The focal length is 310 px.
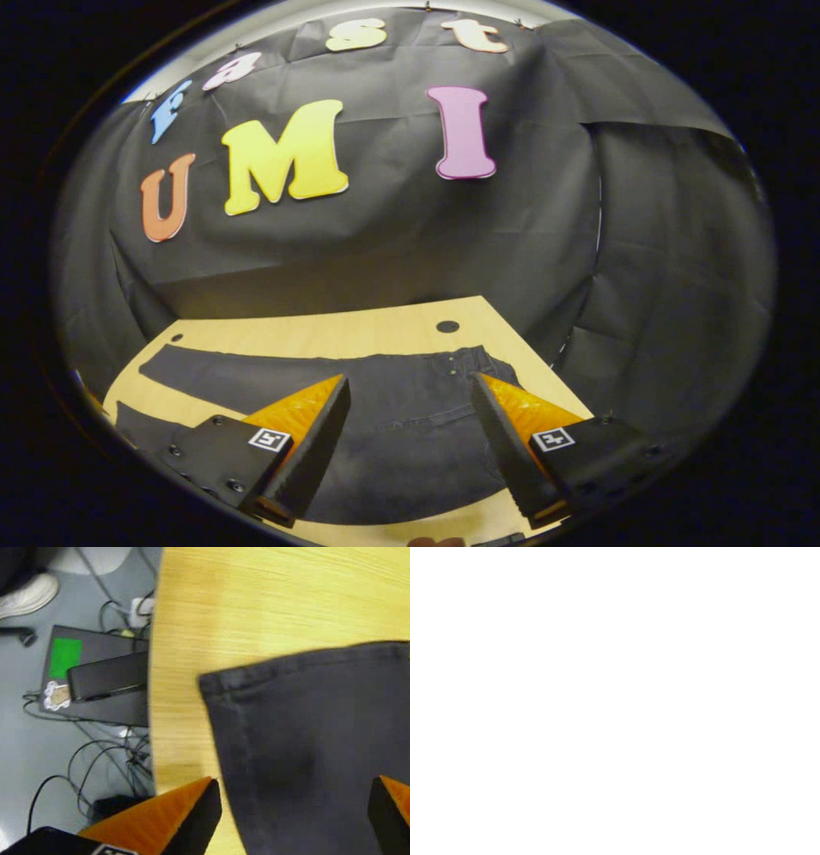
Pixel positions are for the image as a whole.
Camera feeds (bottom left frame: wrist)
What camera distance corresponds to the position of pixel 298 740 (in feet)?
0.668

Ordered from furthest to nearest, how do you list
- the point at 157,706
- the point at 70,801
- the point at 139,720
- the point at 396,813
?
the point at 70,801, the point at 139,720, the point at 157,706, the point at 396,813

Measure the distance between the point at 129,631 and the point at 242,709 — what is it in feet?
2.212

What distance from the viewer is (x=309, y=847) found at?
7.97 inches

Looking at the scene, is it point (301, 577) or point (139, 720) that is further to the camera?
point (139, 720)

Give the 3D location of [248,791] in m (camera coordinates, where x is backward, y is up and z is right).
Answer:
(-0.195, -0.068, 0.025)

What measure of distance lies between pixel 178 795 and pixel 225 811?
0.240 ft

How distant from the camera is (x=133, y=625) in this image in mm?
788

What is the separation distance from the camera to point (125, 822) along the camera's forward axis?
0.108 m

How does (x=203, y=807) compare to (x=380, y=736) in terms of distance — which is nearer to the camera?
(x=203, y=807)

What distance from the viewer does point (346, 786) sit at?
212 mm

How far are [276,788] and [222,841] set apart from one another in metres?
0.057

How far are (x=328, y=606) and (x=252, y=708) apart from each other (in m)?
0.112

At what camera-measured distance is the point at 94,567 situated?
77.0 centimetres

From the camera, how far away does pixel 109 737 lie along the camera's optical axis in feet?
2.549

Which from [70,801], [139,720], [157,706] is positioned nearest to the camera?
[157,706]

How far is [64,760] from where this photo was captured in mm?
751

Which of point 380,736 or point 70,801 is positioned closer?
point 380,736

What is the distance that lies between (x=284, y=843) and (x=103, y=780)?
67.3cm

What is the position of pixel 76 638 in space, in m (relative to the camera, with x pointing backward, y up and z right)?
(-0.495, 0.110, -0.229)

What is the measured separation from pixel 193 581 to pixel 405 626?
0.671 ft

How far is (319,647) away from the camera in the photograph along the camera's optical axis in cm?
21.3

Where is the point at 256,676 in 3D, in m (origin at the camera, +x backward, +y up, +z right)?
(-0.197, 0.018, 0.033)
